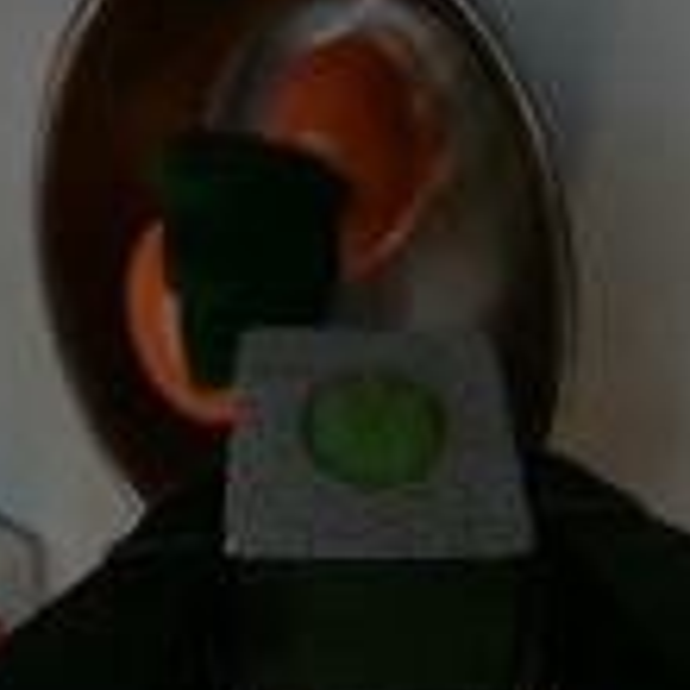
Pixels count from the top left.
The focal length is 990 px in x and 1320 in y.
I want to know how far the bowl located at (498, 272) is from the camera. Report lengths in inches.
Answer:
The bowl located at (498, 272) sits about 9.3 inches away.
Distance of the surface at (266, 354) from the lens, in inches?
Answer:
It's roughly 5.3 inches from the lens.
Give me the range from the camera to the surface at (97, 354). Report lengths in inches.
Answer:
Approximately 9.7 inches.
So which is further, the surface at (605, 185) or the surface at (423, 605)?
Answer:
The surface at (605, 185), I'd say.
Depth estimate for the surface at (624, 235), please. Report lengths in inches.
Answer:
I'd say 9.0 inches.
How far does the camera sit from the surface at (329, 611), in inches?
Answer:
It's about 4.6 inches away.
